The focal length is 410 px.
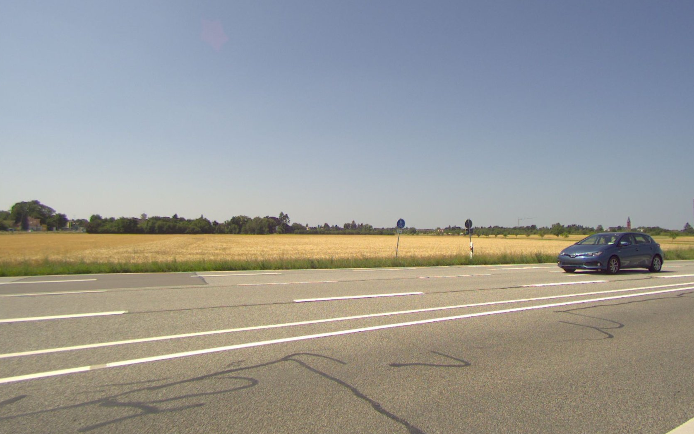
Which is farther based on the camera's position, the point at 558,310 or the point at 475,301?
the point at 475,301

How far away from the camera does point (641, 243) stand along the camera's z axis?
15.1 m

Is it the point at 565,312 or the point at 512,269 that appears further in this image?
the point at 512,269

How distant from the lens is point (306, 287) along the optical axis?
9.76 metres

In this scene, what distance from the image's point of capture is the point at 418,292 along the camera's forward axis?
873 centimetres

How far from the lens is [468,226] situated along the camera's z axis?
27623 mm

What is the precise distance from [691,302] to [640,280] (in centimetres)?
354

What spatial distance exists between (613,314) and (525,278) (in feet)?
15.7

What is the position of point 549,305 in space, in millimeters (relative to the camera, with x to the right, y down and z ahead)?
(3764, 1577, 7634)

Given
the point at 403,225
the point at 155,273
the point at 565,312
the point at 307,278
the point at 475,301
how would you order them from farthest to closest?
the point at 403,225 > the point at 155,273 > the point at 307,278 > the point at 475,301 > the point at 565,312

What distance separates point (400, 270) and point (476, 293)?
6.19 m

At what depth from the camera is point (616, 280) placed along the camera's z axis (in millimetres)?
11242

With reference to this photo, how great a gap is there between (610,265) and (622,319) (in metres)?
9.56

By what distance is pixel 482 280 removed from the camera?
11263 mm

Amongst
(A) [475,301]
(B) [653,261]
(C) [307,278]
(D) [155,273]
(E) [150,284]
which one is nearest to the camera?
(A) [475,301]

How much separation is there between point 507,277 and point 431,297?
5123 mm

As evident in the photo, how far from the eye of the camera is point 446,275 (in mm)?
12849

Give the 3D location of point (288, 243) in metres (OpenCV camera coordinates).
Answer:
(-7.55, 3.28, 52.19)

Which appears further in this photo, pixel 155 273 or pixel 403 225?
pixel 403 225

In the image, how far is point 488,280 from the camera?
36.6ft

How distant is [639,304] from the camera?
7.92 metres

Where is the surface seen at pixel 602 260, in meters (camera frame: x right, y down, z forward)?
(9.05, 1.47, 14.56)

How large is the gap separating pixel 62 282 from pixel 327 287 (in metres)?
7.39
